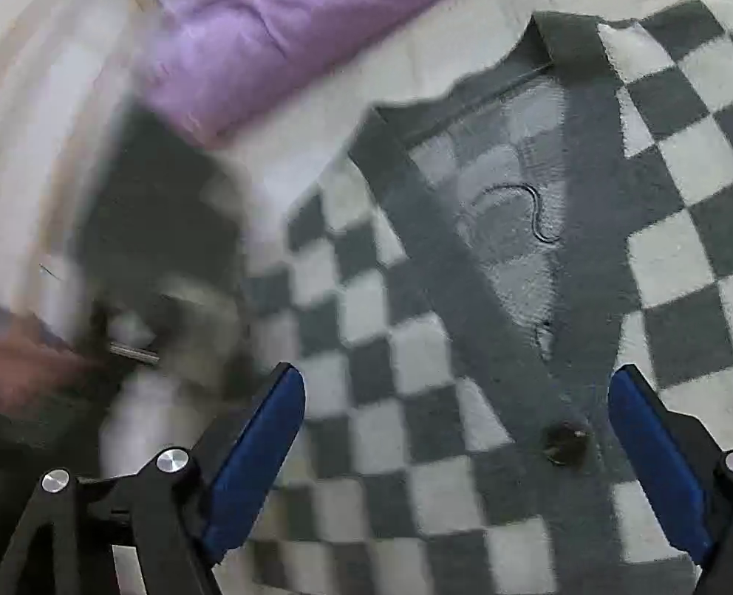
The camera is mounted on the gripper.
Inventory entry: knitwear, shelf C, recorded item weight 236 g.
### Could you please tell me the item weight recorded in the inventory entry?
The recorded item weight is 236 g.

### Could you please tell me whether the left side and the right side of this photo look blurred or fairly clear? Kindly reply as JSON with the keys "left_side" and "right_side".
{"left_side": "blurred", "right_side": "fairly clear"}

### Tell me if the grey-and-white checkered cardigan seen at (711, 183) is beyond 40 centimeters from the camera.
no

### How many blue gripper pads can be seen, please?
Two blue gripper pads can be seen.

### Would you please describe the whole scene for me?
A checkered cardigan in dark grey and off-white lies spread out on a pale surface, with a dark button at the base of its V-neck. A purple fabric item sits near the top, and something dark is blurred on the left. Blue-padded gripper fingers reach in from the lower edges.

